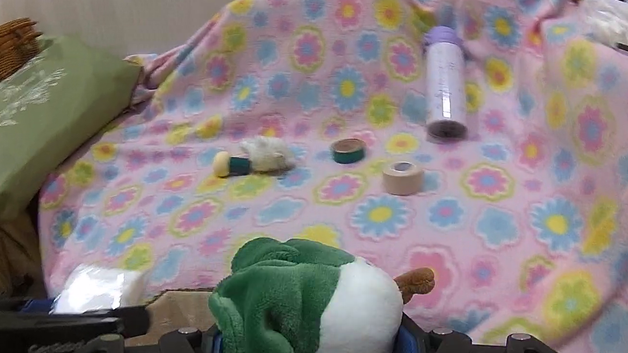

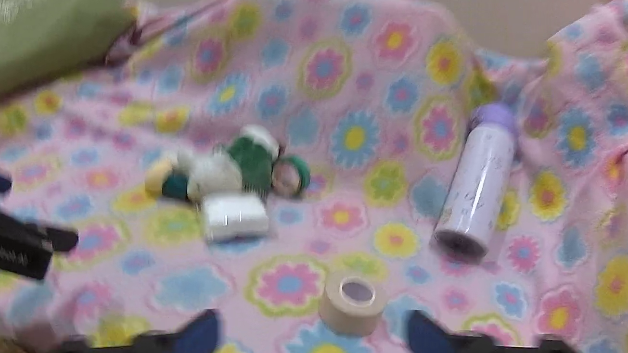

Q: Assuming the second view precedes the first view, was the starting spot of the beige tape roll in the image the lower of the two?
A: Yes.
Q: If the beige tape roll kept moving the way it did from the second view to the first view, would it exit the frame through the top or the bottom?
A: The top.
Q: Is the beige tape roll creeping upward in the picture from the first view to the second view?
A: No.
